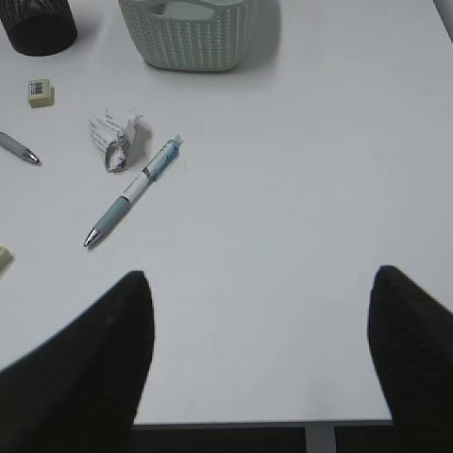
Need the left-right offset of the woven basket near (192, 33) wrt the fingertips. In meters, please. 0.068 metres to the left
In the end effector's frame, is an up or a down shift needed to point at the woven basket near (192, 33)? up
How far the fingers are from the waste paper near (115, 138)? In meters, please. approx. 0.352 metres
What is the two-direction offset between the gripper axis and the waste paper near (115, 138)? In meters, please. 0.132 metres to the left; 0.045 metres down
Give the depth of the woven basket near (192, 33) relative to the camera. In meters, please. approx. 0.488 metres
